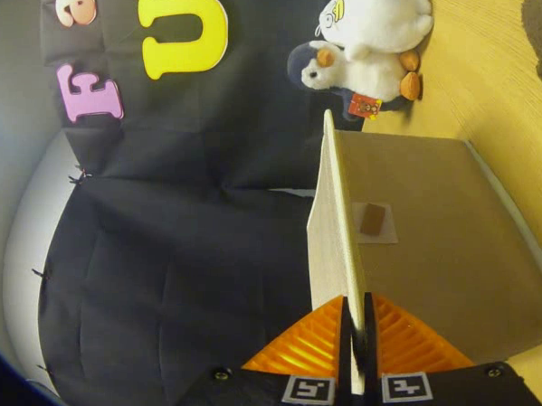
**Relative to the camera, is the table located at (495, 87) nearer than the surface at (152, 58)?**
Yes.

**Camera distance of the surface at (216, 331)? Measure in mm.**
Roughly 826 millimetres.

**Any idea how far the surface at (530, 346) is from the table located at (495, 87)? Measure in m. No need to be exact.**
Roughly 0.29 metres.

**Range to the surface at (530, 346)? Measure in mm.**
Roughly 116 millimetres.

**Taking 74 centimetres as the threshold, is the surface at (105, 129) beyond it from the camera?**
Yes.

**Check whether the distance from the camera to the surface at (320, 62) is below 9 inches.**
No.

